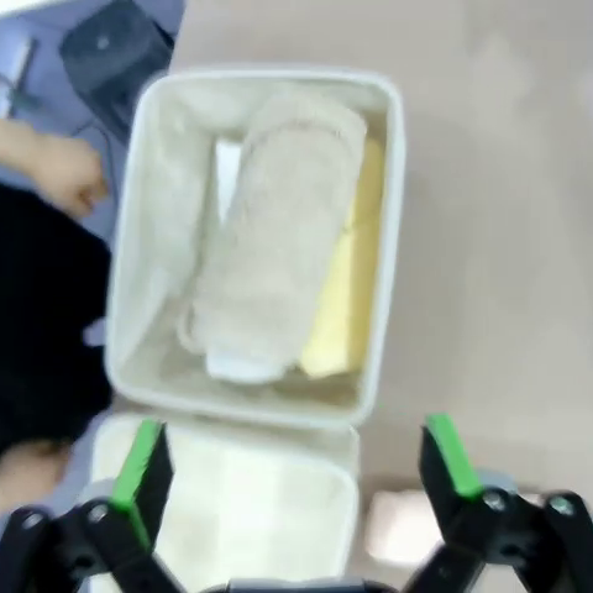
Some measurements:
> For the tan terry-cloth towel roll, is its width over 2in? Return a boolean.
True
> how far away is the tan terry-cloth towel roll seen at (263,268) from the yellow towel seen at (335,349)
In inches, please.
4.1
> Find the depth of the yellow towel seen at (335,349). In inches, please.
14.3
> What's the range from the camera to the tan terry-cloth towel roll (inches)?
11.8
